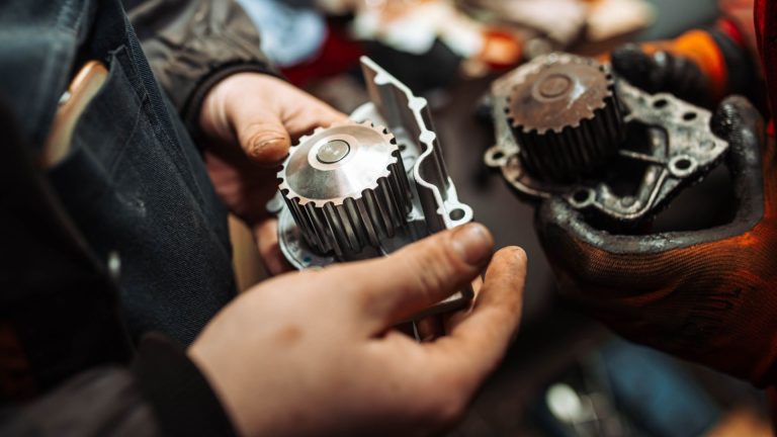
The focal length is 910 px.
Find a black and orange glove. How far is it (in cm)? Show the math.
Position in the image: (690, 65)
Edges: (612, 66), (752, 64)
Size in pixels = sqrt((752 - 612)**2 + (66 - 64)**2) = 140 px
True size ~ 7.5 cm
Distance = focal length * true size / size in pixels = 910 * 7.5 / 140 = 48.8 cm
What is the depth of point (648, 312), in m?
0.414
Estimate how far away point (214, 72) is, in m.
0.495
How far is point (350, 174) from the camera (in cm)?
38.0
